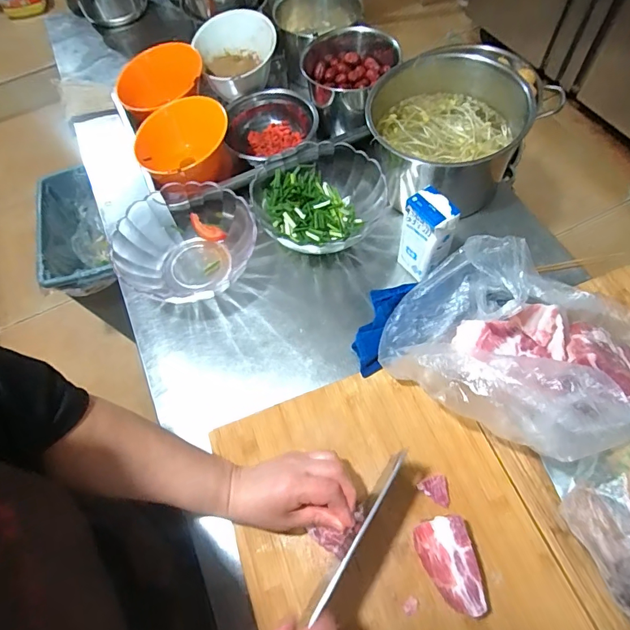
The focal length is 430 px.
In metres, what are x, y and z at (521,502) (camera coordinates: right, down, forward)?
(0.220, 0.200, 0.456)

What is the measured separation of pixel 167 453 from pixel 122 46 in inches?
53.91

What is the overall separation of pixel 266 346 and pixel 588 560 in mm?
424

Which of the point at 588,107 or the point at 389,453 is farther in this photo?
the point at 588,107

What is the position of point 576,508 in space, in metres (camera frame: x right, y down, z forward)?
(0.249, 0.184, 0.407)

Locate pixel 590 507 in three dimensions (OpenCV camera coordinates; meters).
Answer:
(0.255, 0.179, 0.397)

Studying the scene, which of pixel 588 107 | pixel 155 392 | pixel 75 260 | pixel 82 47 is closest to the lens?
pixel 155 392

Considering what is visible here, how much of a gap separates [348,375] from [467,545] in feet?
0.723

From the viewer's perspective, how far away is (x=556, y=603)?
0.412m

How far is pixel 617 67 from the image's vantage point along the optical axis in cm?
188.6

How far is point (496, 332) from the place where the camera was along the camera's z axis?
0.504 m

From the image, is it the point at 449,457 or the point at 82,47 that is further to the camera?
the point at 82,47

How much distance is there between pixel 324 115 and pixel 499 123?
0.961 ft

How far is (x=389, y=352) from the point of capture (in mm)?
533

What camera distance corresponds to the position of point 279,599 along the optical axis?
1.399ft

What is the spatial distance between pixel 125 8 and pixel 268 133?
0.766 metres

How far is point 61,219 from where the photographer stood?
1291 millimetres

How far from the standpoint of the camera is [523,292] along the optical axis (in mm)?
443

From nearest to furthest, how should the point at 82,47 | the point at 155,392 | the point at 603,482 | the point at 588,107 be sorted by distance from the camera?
the point at 603,482 < the point at 155,392 < the point at 82,47 < the point at 588,107

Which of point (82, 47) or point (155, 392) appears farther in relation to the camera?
point (82, 47)

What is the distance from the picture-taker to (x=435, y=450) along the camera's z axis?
48.7 centimetres

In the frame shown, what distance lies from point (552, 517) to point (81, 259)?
1293mm

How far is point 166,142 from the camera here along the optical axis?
73.3cm
